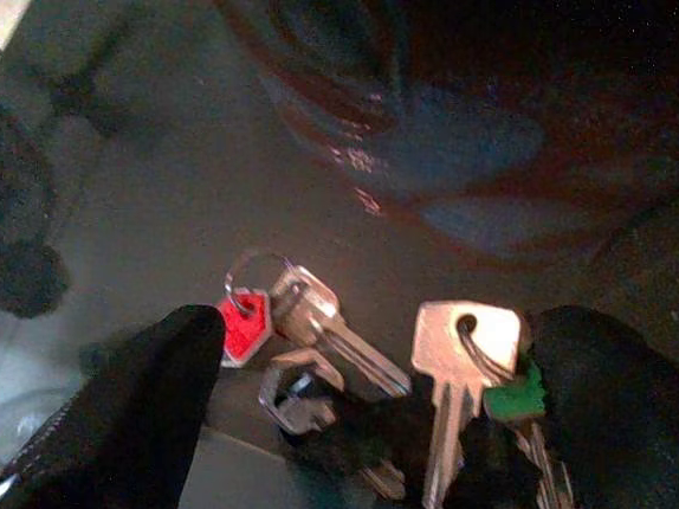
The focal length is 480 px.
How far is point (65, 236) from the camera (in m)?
0.186
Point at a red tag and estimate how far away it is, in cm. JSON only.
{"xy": [251, 330], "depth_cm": 13.4}
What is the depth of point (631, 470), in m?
0.070
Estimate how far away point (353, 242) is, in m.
0.153
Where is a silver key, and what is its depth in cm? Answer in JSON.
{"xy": [305, 316], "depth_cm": 13.8}
